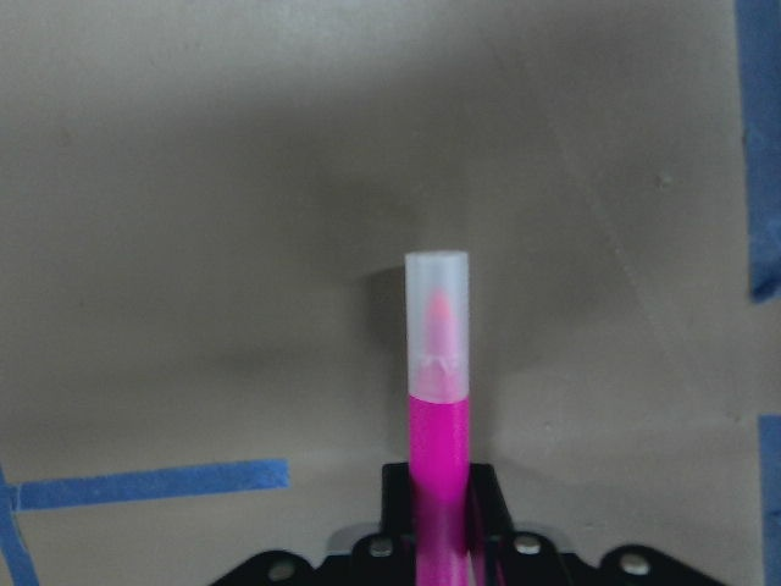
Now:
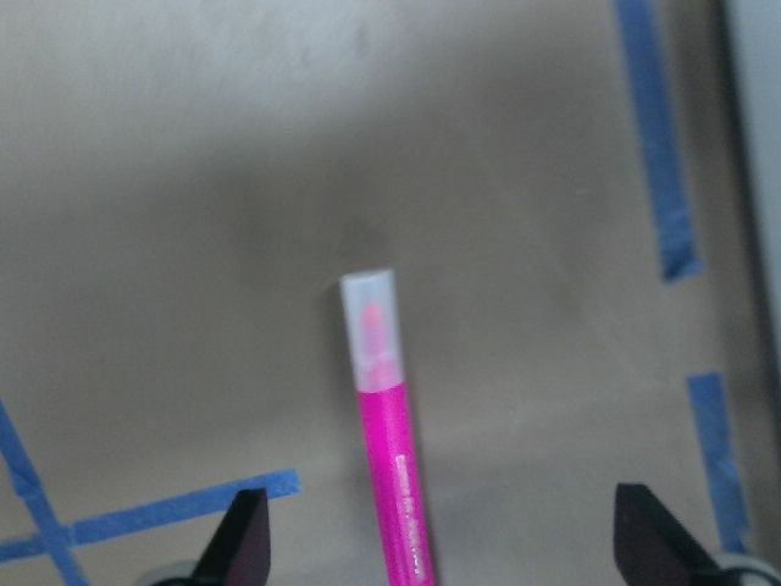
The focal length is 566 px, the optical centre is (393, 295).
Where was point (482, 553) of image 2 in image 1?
out of view
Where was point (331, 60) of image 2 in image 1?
out of view
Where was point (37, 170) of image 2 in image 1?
out of view
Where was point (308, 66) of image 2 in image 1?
out of view
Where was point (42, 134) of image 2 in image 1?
out of view
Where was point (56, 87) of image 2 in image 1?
out of view
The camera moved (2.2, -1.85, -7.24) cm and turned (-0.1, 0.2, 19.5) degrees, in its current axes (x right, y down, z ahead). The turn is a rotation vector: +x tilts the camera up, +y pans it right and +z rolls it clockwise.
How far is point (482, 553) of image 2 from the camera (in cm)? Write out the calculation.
In image 1: out of view, so can't triangulate
Depth ≈ 24.5 cm
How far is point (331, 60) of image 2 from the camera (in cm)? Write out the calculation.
In image 1: out of view, so can't triangulate
Depth ≈ 20.1 cm
